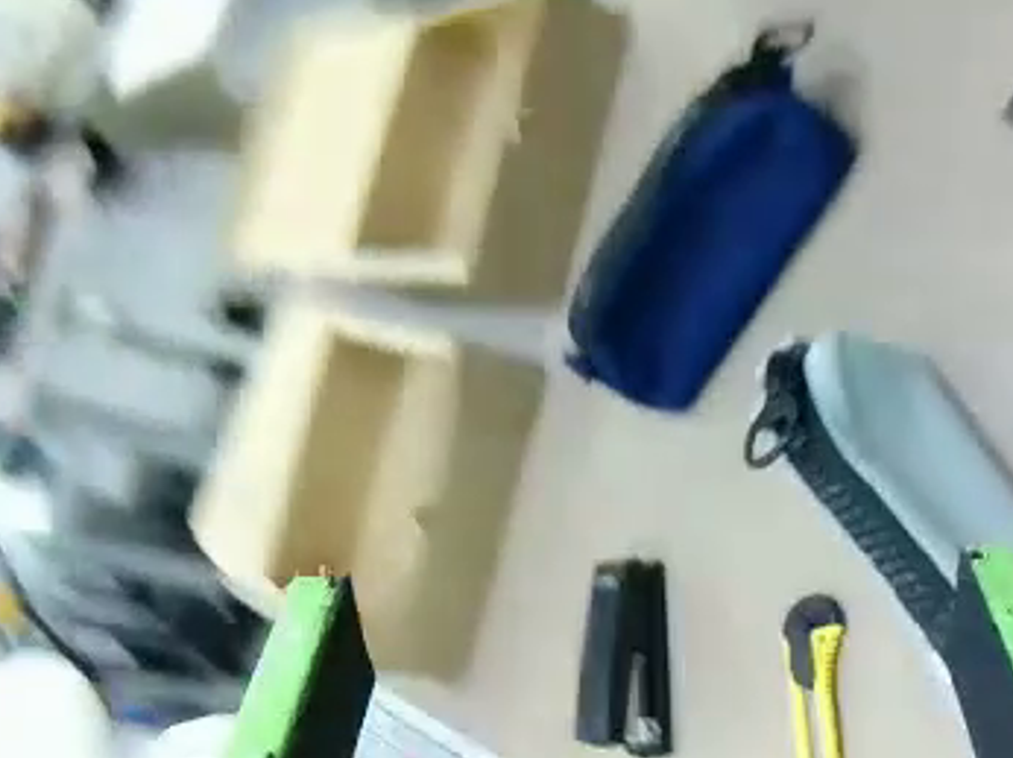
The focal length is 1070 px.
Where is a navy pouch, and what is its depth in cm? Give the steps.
Position in the image: (750, 165)
Edge pixels: (602, 381), (797, 96)
Apparent size = √((797 − 602)² + (381 − 96)²) = 345 px
Real size ≈ 20.4 cm
Depth = focal length × real size / apparent size = 1070 × 20.4 / 345 = 63.3 cm
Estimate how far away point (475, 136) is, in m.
0.94
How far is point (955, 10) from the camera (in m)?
0.59
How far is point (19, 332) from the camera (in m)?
2.14
